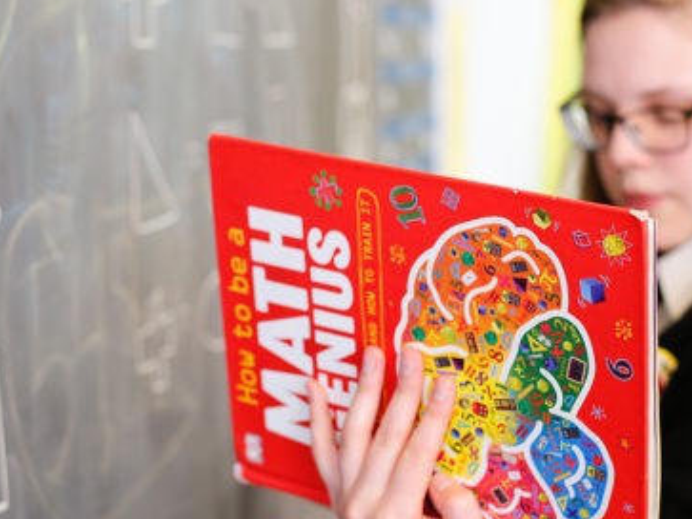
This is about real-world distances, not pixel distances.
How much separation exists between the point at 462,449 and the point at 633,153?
354mm

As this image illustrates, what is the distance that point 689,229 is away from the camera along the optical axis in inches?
42.5

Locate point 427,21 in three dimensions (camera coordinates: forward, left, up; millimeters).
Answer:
(2146, -137, 395)

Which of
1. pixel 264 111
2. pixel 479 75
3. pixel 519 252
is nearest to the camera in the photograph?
pixel 519 252

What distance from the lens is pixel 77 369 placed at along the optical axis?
1.06 m

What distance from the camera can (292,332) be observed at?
858 mm

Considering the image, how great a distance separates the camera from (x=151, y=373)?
1.20m

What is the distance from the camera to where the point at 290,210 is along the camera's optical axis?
82 centimetres

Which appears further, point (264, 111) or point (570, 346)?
point (264, 111)

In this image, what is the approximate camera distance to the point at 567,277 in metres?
0.72

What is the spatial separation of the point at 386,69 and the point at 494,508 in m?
1.19

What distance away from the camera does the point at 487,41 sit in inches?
104

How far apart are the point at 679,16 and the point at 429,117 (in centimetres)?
118

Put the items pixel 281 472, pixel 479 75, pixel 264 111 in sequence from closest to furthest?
pixel 281 472
pixel 264 111
pixel 479 75

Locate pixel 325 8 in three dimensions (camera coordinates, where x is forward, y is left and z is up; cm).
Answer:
(162, 3, 31)

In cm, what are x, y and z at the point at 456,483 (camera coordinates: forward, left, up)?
(80, -7, -14)

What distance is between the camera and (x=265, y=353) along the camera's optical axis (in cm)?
88

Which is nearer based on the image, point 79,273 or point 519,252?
point 519,252

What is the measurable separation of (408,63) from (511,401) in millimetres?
1338

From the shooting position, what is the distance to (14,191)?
0.95 meters

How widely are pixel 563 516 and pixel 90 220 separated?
0.49 metres

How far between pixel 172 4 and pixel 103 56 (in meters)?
0.14
